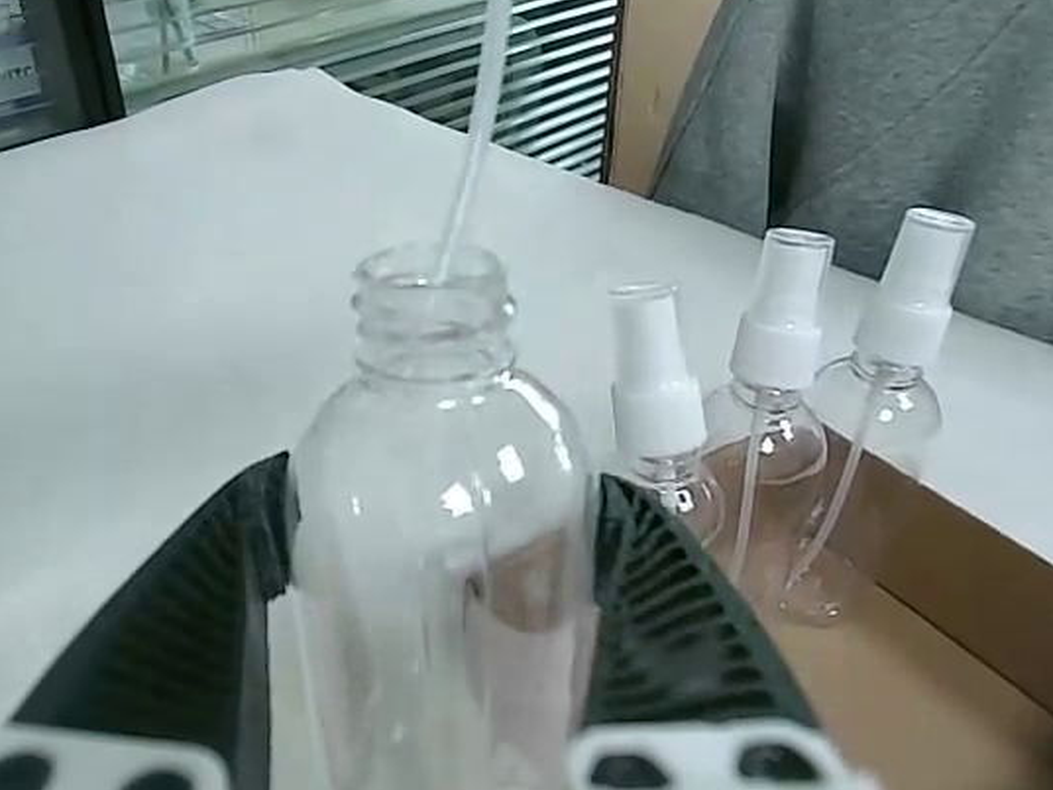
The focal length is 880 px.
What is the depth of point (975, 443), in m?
0.450
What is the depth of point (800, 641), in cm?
34.1
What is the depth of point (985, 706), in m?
0.319
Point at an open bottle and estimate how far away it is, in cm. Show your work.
Location: (435, 488)
Edges: (295, 533), (592, 533)
Span in pixels = 592 − 295 = 297 px
Physical span ≈ 4.3 cm
Depth = focal length × physical span ÷ span in pixels = 880 × 4.3 ÷ 297 = 12.7 cm
